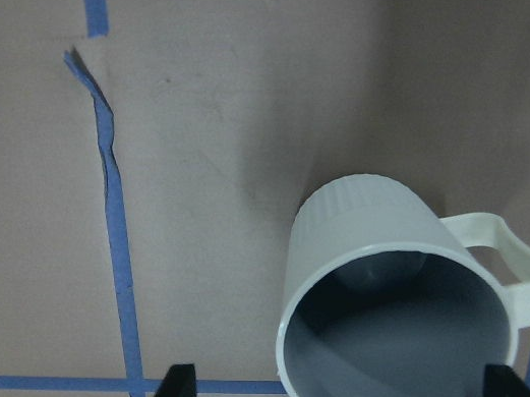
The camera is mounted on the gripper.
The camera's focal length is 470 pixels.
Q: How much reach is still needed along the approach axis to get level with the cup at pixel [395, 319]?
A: 3.0 inches
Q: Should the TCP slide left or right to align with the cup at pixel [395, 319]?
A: right
